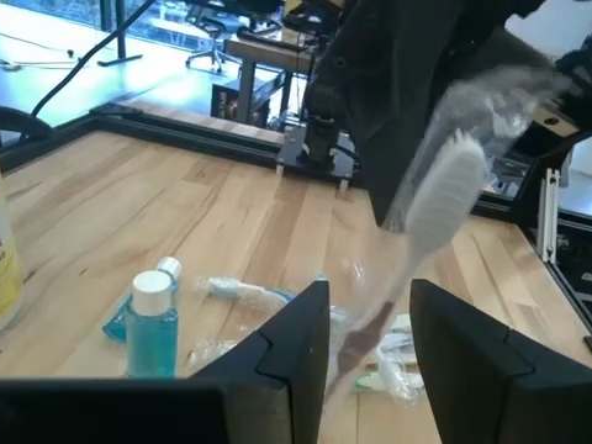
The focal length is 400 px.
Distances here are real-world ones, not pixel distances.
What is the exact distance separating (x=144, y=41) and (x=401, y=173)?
486.4cm

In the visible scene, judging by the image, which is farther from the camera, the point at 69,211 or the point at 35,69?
the point at 35,69

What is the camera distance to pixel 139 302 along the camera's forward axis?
0.858 feet

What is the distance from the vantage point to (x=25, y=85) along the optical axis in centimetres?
322.7

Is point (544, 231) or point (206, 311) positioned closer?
point (206, 311)

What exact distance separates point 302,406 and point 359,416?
265 mm

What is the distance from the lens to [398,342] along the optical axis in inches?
14.15

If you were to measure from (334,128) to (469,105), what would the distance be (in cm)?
50.7

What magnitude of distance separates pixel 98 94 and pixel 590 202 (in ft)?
12.96

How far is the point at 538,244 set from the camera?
578mm

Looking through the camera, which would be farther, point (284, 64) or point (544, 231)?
point (284, 64)

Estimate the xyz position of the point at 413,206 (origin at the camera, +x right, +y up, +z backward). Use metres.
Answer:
(0.037, 0.005, -0.122)

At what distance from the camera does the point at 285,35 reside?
2.08 meters

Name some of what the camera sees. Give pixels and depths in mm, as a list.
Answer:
- white cap (152,291): 258 mm

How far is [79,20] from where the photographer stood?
4510mm

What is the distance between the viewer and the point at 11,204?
0.47 metres

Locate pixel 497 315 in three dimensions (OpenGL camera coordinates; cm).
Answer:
(22.7, -10.5, -42.7)

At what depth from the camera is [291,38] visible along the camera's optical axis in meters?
2.03
